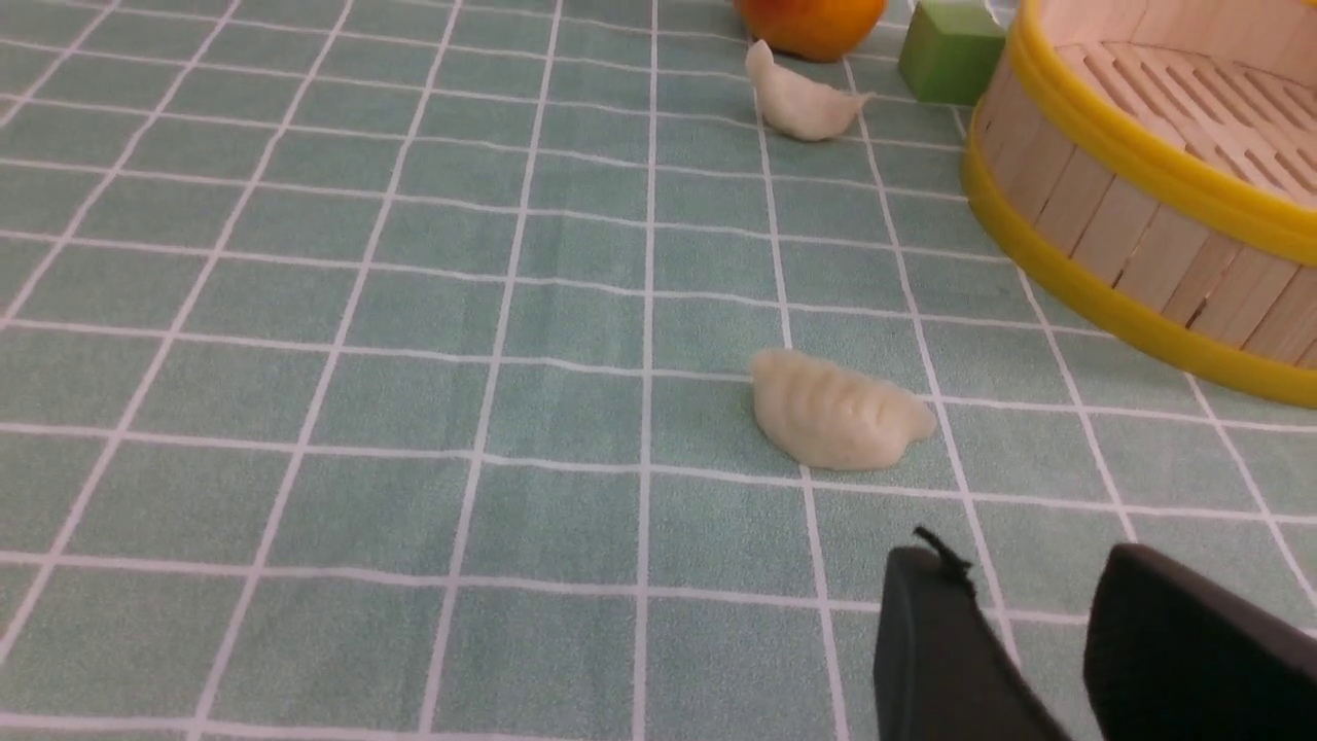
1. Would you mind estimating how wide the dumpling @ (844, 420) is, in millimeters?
32 mm
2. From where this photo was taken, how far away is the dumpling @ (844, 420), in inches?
11 in
